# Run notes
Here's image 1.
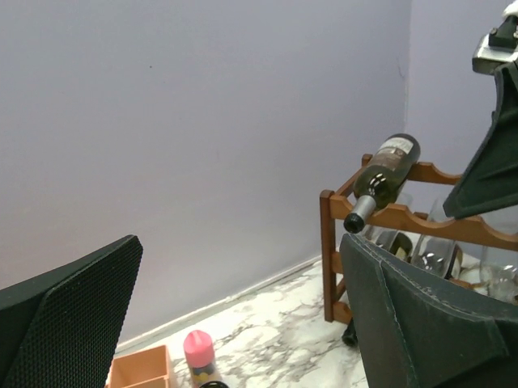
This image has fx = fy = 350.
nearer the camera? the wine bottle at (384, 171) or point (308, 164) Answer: wine bottle at (384, 171)
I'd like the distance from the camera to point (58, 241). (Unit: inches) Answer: 22.2
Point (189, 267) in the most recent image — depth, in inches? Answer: 28.0
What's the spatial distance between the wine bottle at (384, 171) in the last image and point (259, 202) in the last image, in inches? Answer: 10.8
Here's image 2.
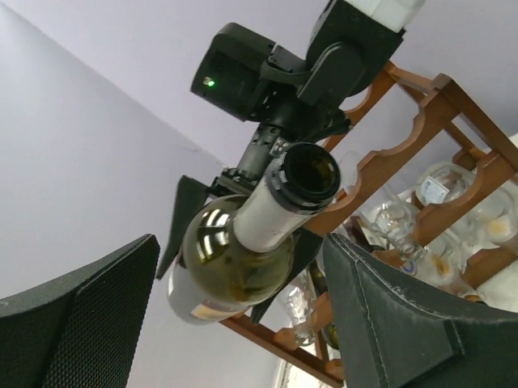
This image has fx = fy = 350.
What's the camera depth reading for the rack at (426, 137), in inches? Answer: 15.5
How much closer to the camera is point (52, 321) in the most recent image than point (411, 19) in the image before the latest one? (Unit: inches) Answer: 29.5
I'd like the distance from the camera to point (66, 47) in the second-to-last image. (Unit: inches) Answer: 19.2
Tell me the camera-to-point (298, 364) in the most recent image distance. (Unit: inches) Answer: 21.8
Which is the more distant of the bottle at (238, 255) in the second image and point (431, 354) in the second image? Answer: bottle at (238, 255) in the second image
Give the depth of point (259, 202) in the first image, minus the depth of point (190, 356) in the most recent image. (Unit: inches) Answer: 3.9
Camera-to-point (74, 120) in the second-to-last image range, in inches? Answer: 20.5
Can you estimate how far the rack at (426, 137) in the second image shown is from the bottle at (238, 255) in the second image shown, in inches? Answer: 11.6
